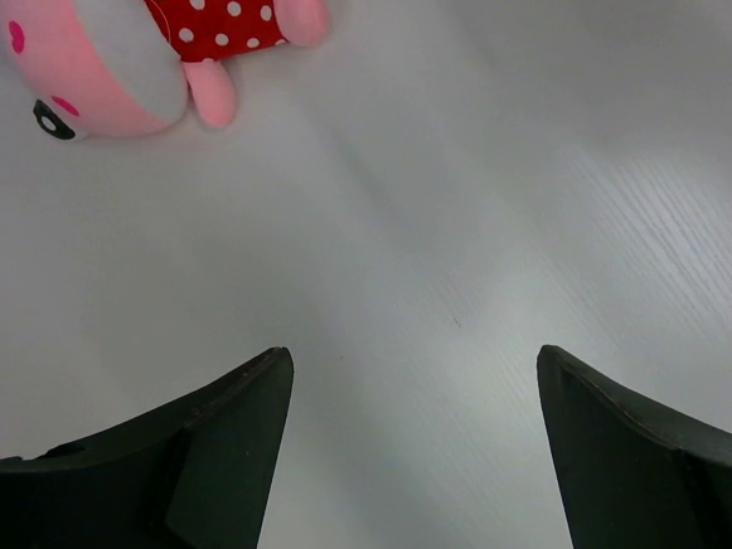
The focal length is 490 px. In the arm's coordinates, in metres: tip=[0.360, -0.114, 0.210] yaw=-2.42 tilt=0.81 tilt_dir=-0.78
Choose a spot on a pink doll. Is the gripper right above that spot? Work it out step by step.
Pink doll: at (110, 62)
Going straight down, the gripper lands at: (434, 306)
Error right in the image: about -0.174 m
Error up in the image: about 0.140 m
Image right, in the arm's axes = (cos(yaw), sin(yaw)) = (cos(-2.42), sin(-2.42)) = (-0.751, -0.661)
Image up, in the arm's axes = (-sin(yaw), cos(yaw)) = (0.661, -0.751)
Move = error right * image right + error up * image up = -0.174 * (-0.751, -0.661) + 0.140 * (0.661, -0.751) = (0.223, 0.010) m
Goal = tip + move = (0.360, -0.114) + (0.223, 0.010) = (0.583, -0.104) m
Distance to move = sqrt(0.223^2 + 0.010^2) = 0.223 m
Lined up (within 0.02 m)? 0.223 >= 0.02, so no
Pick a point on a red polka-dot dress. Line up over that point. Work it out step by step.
Red polka-dot dress: at (205, 25)
Going straight down, the gripper lands at: (434, 306)
Error right in the image: about -0.131 m
Error up in the image: about 0.169 m
Image right, in the arm's axes = (cos(yaw), sin(yaw)) = (cos(-2.42), sin(-2.42)) = (-0.751, -0.661)
Image up, in the arm's axes = (-sin(yaw), cos(yaw)) = (0.661, -0.751)
Move = error right * image right + error up * image up = -0.131 * (-0.751, -0.661) + 0.169 * (0.661, -0.751) = (0.210, -0.040) m
Goal = tip + move = (0.360, -0.114) + (0.210, -0.040) = (0.570, -0.154) m
Distance to move = sqrt(0.210^2 + (-0.040)^2) = 0.214 m
Lined up before moving (within 0.02 m)? 0.214 >= 0.02, so no
